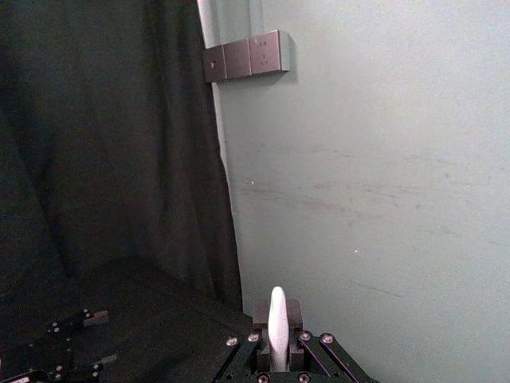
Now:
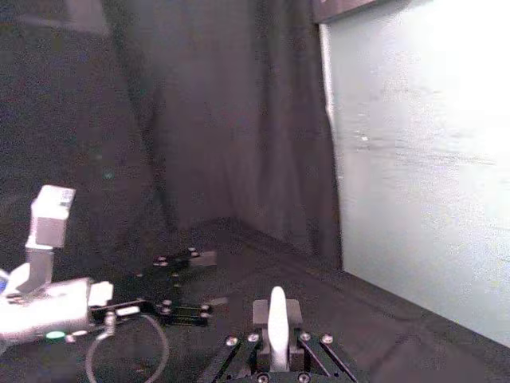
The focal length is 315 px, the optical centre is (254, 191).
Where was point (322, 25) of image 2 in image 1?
[214, 84]
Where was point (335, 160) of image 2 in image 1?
[229, 200]
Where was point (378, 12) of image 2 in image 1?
[257, 82]
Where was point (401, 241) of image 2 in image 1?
[284, 269]
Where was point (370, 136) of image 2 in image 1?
[256, 181]
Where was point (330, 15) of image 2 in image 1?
[219, 79]
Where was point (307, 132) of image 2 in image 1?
[204, 175]
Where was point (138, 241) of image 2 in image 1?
[30, 291]
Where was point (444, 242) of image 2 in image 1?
[315, 270]
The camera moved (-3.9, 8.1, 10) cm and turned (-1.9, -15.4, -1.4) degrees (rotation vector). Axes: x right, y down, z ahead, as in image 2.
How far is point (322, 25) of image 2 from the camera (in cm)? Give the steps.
In image 1: (214, 84)
Lens distortion: small
Without the rotation = (214, 84) rotated by (1.9, 15.4, 1.4) degrees = (302, 72)
Parallax in y = 72 − 25 = 47 px
Pixels from centre = 72 − 191 = -119 px
Depth = (focal length × move down − pixels from centre × move ahead) / parallax = (315 × 8.1 − (-119) × 10) / 47 = (2551.5 − (-1190)) / 47 = 3741.5 / 47 = 79.6 cm
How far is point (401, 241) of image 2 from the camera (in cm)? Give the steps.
In image 1: (284, 269)
Lens distortion: small
Without the rotation = (284, 269) rotated by (1.9, 15.4, 1.4) degrees = (371, 264)
Parallax in x = 371 − 401 = -30 px
Pixels from centre = 371 − 254 = 117 px
Depth = (focal length × move right − pixels from centre × move ahead) / parallax = (315 × (-3.9) − 117 × 10) / (-30) = (-1228.5 − 1170) / (-30) = -2398.5 / (-30) = 80.0 cm
